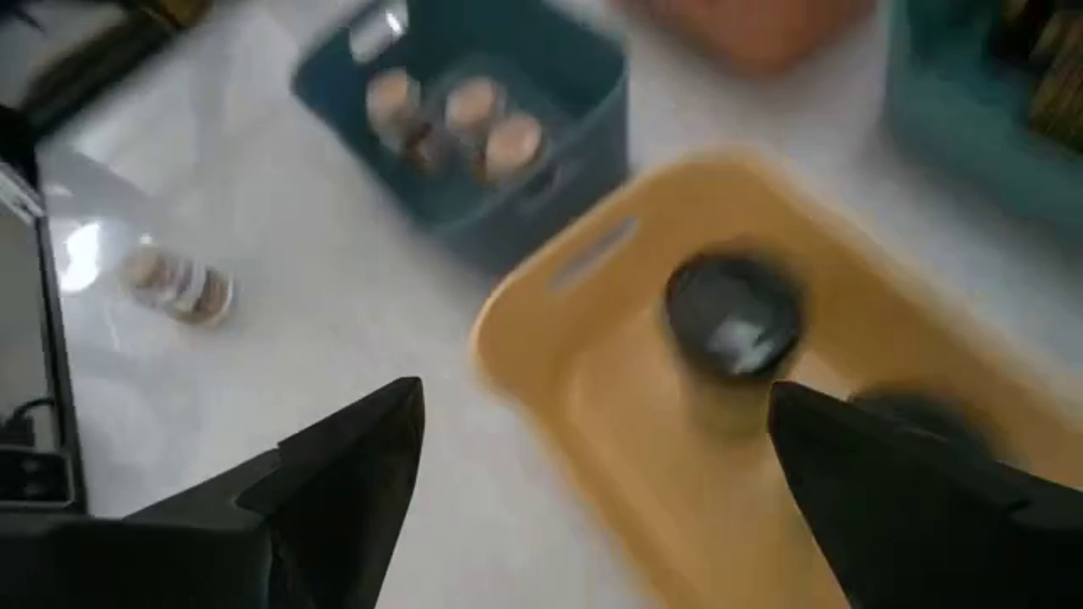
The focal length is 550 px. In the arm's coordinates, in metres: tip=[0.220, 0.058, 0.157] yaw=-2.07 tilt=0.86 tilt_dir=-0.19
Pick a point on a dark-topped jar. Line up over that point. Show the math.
Dark-topped jar: at (728, 327)
Going straight down, the gripper lands at: (685, 493)
Error right in the picture ≈ 0.027 m
Error up in the picture ≈ 0.036 m
Picture right, in the arm's axes = (cos(yaw), sin(yaw)) = (cos(-2.07), sin(-2.07)) = (-0.479, -0.878)
Picture up, in the arm's axes = (-sin(yaw), cos(yaw)) = (0.878, -0.479)
Move = error right × picture right + error up × picture up = 0.027 × (-0.479, -0.878) + 0.036 × (0.878, -0.479) = (0.019, -0.041) m
New position = tip + move = (0.220, 0.058) + (0.019, -0.041) = (0.239, 0.017) m
Distance to move = √(0.019² + (-0.041)²) = 0.045 m
Lined up before moving (within 0.02 m)? 0.045 ≥ 0.02, so no
